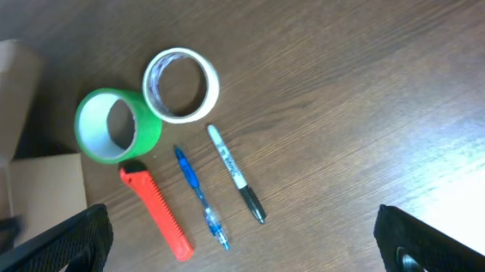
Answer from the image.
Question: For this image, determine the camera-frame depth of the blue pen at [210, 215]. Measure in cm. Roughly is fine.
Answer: Looks like 35 cm.

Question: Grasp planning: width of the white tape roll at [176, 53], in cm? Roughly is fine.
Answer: Looks like 9 cm.

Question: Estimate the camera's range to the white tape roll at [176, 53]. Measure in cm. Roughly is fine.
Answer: Roughly 34 cm from the viewpoint.

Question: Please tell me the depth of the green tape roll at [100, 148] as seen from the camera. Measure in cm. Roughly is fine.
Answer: Approximately 35 cm.

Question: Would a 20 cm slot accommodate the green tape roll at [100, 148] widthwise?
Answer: Yes

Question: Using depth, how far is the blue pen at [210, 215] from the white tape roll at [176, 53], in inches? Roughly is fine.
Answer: They're about 8 in apart.

